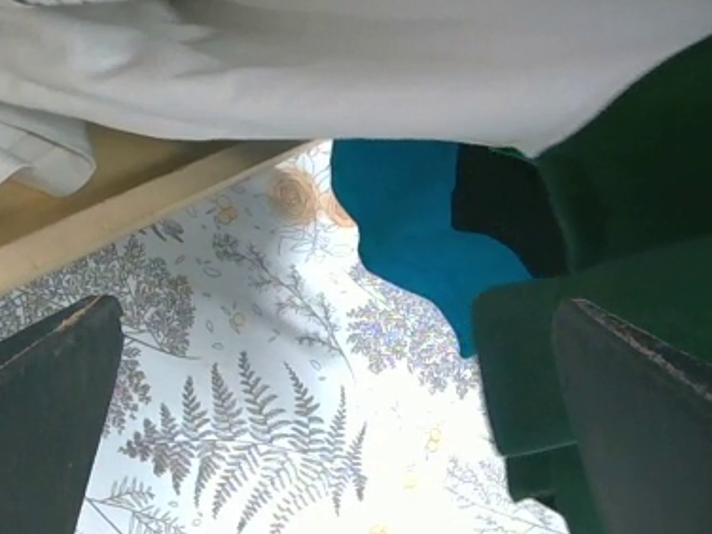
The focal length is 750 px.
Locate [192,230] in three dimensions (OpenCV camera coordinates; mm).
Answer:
(-97, -22, 437)

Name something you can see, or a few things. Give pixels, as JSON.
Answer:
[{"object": "teal cloth", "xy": [415, 220]}]

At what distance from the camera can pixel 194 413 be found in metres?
0.413

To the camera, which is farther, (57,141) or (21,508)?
(57,141)

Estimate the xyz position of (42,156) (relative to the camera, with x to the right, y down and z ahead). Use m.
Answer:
(-0.163, -0.058, 0.380)

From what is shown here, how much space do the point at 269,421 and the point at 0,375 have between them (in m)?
0.348

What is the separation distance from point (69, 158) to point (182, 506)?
19.4cm

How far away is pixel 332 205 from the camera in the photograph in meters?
0.503

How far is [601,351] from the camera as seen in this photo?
0.124 meters

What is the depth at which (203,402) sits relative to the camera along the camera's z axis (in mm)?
418

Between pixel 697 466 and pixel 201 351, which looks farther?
pixel 201 351

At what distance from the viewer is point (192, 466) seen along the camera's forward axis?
0.406m

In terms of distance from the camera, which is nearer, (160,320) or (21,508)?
(21,508)

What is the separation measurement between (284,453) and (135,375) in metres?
0.101

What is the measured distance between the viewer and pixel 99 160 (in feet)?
1.323

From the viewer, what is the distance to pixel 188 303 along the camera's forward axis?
426 millimetres

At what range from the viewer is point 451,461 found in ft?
1.686
